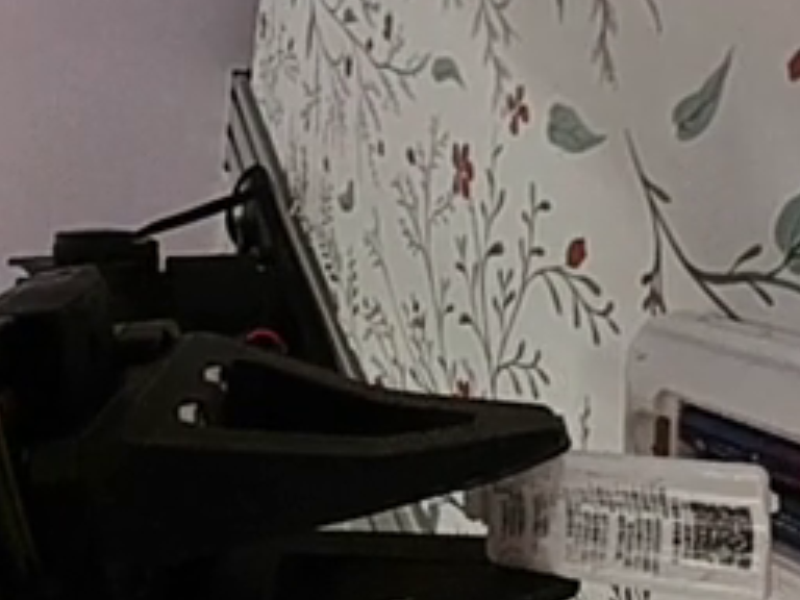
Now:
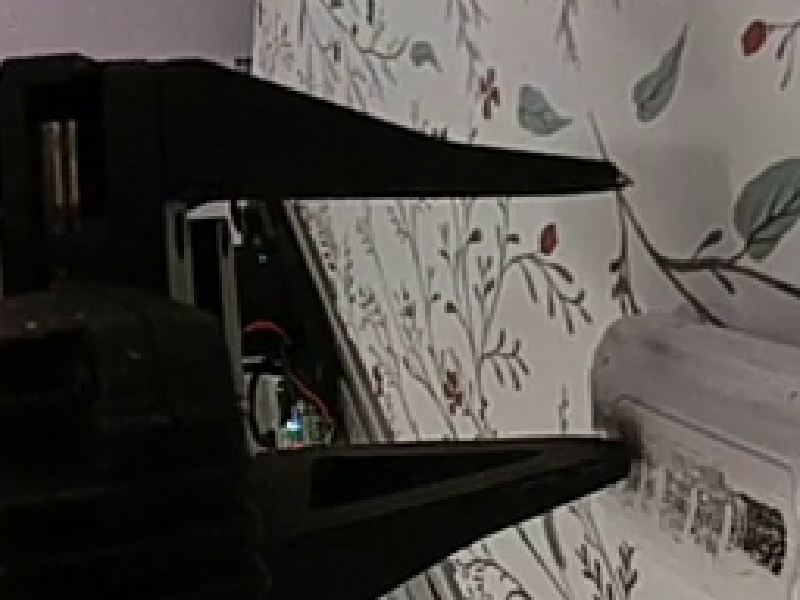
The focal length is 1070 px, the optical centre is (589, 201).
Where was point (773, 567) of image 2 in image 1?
out of view
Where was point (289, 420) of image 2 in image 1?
hidden
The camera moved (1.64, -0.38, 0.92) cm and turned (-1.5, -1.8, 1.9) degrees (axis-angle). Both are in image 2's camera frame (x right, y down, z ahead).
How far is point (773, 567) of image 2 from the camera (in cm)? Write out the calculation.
Match in image 1: out of view, so can't triangulate
Depth by eye ~ 15.4 cm
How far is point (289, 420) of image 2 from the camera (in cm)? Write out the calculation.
Match in image 1: hidden, so can't triangulate
Depth by eye ~ 53.1 cm
